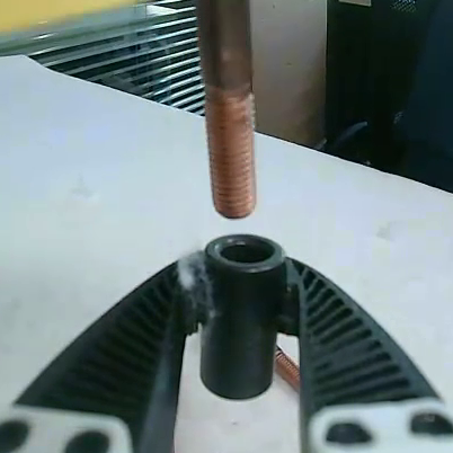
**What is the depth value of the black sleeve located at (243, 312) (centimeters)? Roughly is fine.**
12 cm

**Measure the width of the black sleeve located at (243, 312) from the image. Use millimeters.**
18 mm

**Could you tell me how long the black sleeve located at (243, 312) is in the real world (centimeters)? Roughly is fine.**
4 cm

